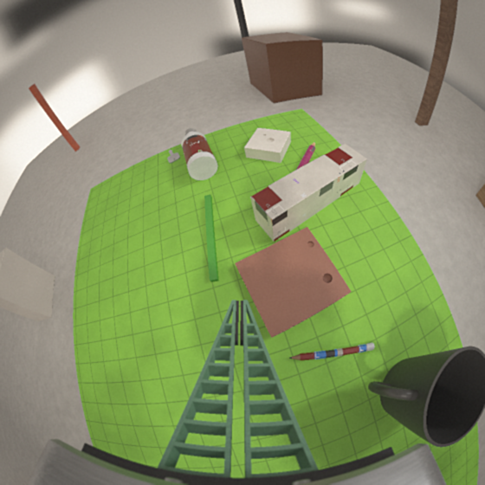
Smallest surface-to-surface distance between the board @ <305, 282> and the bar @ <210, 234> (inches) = 1.0
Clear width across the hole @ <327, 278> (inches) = 0.5
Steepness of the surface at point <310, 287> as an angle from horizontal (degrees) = 0
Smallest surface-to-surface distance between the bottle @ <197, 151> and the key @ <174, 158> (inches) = 0.8
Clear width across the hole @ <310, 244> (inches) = 0.4
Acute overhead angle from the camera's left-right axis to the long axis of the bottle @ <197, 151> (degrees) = 70
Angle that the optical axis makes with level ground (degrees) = 60
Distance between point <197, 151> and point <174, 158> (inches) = 4.5
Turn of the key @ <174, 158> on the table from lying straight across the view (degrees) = 63
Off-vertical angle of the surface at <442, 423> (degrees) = 4
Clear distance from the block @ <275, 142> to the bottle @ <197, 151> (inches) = 2.3
